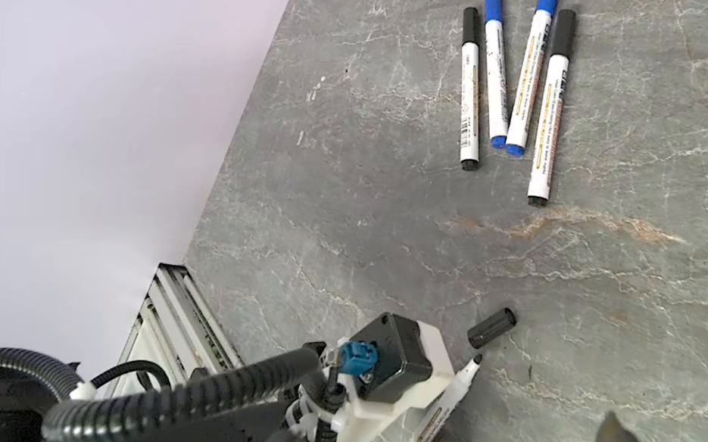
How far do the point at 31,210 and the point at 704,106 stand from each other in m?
0.727

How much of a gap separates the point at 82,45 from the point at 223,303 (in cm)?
32.7

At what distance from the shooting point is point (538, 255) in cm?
33.6

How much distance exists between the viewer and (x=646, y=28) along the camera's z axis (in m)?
0.298

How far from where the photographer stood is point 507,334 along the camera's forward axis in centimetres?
34.5

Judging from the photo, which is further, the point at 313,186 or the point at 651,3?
the point at 313,186

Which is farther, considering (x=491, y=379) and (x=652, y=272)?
(x=491, y=379)

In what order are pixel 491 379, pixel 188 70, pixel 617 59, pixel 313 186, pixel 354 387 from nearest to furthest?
pixel 354 387, pixel 617 59, pixel 491 379, pixel 313 186, pixel 188 70

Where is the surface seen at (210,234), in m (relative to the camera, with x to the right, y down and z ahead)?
(-0.180, 0.012, 0.729)

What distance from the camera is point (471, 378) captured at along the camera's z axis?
1.169 feet

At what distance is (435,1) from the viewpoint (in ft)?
1.533

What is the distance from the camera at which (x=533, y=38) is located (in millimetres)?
354

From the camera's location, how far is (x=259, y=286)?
1.984 ft

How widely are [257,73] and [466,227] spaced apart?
470mm

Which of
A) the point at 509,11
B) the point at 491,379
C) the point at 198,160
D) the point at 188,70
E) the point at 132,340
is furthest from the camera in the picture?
the point at 132,340

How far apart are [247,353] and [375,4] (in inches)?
14.97

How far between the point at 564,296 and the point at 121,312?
66.6cm

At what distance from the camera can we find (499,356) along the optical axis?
347 millimetres

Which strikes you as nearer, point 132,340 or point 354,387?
point 354,387

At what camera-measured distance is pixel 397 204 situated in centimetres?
45.6

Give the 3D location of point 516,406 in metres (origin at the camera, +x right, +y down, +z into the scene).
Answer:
(0.108, 0.113, 0.331)

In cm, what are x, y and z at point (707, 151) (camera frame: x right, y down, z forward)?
(20.3, -3.6, 25.9)

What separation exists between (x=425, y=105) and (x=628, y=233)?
21.9 centimetres
